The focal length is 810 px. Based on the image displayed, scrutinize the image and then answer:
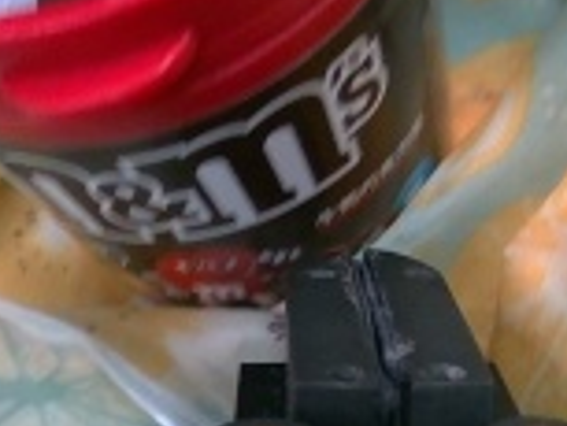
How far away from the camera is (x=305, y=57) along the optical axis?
0.077 m

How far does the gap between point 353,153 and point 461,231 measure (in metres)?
0.019

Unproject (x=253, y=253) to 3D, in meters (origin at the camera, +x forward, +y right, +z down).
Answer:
(0.091, -0.003, 0.005)

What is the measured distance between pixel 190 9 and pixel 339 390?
3.6 cm

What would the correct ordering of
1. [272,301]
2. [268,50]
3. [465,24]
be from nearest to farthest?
[268,50] → [272,301] → [465,24]

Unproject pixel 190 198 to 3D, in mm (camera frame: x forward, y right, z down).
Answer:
(89, -10, -1)

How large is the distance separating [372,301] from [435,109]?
0.110ft

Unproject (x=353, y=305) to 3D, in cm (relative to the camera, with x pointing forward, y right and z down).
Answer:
(9.0, 0.8, 1.1)

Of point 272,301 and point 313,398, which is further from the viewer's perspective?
point 272,301

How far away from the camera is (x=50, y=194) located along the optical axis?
0.303ft

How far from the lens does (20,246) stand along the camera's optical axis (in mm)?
139

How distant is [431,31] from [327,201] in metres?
0.024

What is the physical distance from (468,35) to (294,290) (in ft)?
0.228

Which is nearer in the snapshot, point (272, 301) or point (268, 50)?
point (268, 50)

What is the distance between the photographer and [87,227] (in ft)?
0.325

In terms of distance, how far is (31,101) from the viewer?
2.79 inches

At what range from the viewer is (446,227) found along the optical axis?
0.103 m

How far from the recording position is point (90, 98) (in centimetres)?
7.0

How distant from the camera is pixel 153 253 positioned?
10.2cm

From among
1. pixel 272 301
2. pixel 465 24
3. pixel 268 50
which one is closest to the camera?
pixel 268 50

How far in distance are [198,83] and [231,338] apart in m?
0.039

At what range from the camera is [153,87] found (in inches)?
2.74

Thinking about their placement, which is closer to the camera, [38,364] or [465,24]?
[38,364]
